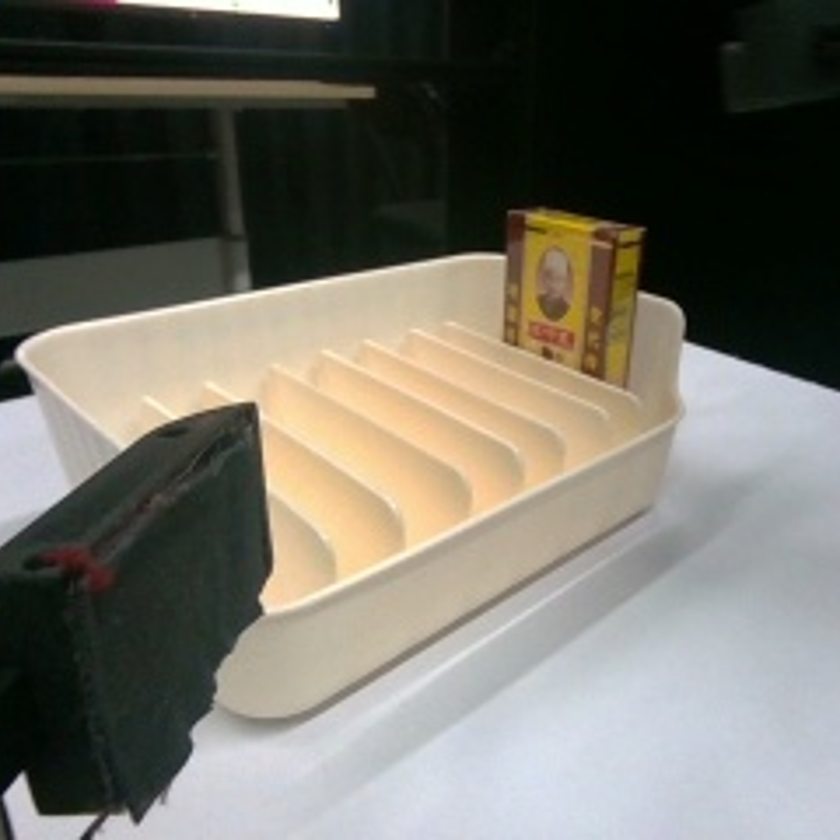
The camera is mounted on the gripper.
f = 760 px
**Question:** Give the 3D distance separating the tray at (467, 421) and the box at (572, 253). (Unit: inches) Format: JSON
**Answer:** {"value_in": 3.7}

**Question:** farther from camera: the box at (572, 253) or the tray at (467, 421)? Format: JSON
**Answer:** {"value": "box"}

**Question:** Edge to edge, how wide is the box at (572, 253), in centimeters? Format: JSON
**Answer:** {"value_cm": 6.1}

